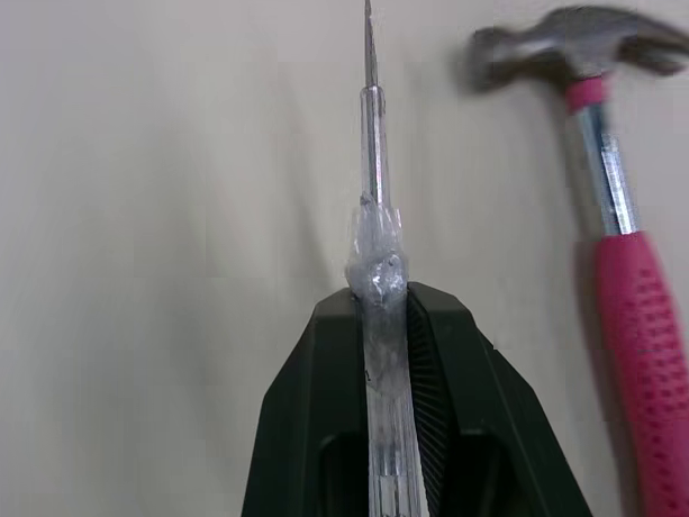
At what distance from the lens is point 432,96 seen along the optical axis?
15.9cm

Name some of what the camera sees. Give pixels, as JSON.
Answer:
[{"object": "clear-handled screwdriver", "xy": [377, 272]}]

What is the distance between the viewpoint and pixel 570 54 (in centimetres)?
14.6

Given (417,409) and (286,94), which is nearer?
(417,409)

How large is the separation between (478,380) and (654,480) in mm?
118

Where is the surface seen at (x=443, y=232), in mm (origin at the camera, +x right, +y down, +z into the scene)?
(34, -9, 154)

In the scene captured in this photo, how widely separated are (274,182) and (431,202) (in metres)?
0.058

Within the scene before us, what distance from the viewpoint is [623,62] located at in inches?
6.20

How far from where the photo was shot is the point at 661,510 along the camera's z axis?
13.5 centimetres

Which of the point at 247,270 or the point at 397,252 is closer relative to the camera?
the point at 397,252

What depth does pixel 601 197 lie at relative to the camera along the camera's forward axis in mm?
144

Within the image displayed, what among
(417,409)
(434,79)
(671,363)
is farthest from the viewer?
(434,79)

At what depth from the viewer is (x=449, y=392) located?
62 millimetres

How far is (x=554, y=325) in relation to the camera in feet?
0.499

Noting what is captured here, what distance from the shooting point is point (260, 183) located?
166mm

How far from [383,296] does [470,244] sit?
7.3 cm

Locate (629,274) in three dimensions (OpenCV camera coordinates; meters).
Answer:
(0.091, 0.005, 0.138)

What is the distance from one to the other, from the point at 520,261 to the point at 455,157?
0.043 meters
